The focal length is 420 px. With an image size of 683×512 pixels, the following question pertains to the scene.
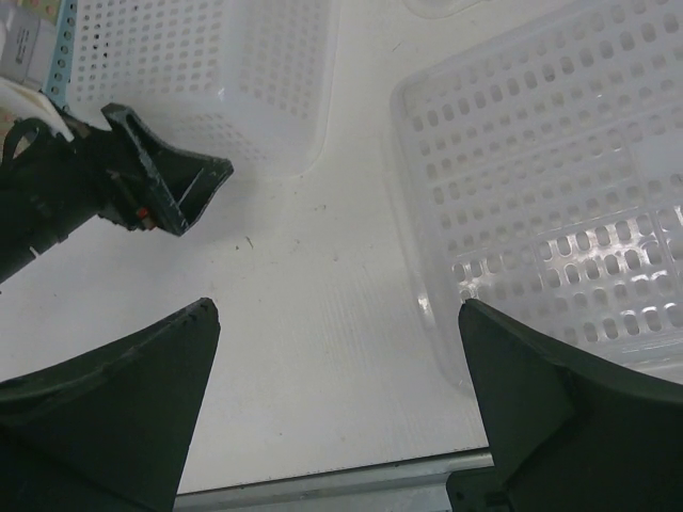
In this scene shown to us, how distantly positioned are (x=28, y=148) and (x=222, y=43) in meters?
0.154

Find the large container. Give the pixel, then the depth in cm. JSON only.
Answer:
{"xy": [203, 75], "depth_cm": 31.5}

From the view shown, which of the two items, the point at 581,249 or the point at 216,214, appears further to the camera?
the point at 216,214

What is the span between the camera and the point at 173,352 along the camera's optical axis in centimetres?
10.9

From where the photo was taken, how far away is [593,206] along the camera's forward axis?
0.299 metres

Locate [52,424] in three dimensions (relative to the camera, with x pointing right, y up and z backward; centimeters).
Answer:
(-4.5, -2.6, -6.4)

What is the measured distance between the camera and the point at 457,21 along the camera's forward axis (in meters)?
0.342

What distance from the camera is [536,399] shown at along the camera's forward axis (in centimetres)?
9.2

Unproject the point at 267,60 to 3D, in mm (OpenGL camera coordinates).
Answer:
(-62, 162, -336)

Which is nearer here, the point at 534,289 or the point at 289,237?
the point at 534,289

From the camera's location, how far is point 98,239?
20.13 inches

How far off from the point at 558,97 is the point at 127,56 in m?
0.350

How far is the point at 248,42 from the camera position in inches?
12.87

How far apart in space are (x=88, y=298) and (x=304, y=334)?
311 mm

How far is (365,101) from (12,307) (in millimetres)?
571

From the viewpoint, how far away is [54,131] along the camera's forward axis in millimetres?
267

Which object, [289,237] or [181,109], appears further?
[289,237]

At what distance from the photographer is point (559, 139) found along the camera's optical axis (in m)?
0.309
